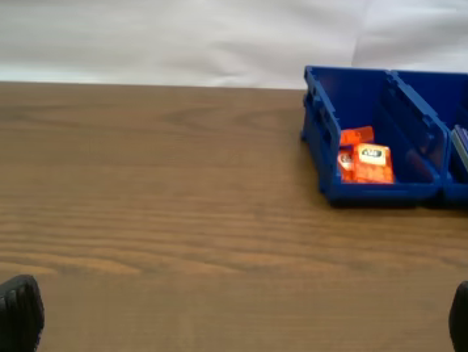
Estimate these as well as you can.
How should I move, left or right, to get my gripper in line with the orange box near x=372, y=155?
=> right
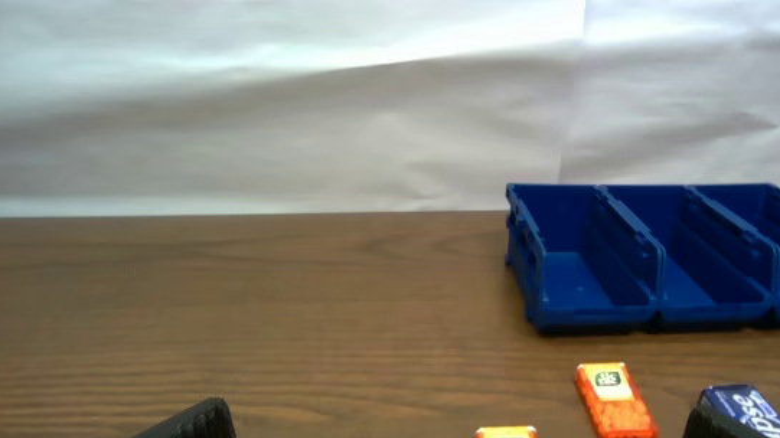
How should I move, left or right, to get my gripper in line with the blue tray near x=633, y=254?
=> right
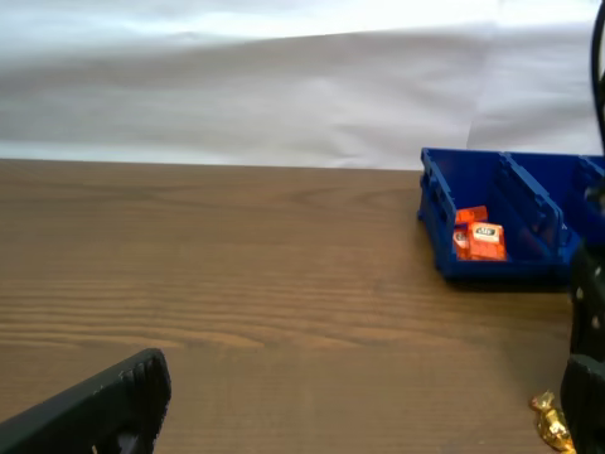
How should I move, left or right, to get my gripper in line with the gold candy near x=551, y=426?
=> right
